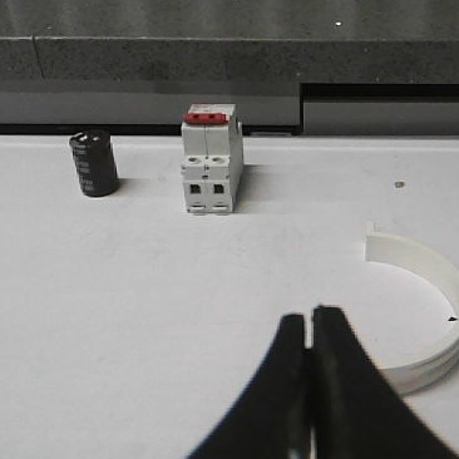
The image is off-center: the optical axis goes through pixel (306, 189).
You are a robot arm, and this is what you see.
[request] Please provide the camera-relative position of the black cylinder as an (x, y, z) triple in cm, using the convention x right, y down, z forward.
[reply] (-16.5, -2.0, 47.9)
[request] Where is the white breaker located with respect to the camera? Answer as x, y, z in cm, with axes x right, y down, z forward.
[reply] (-7.0, -2.3, 45.7)
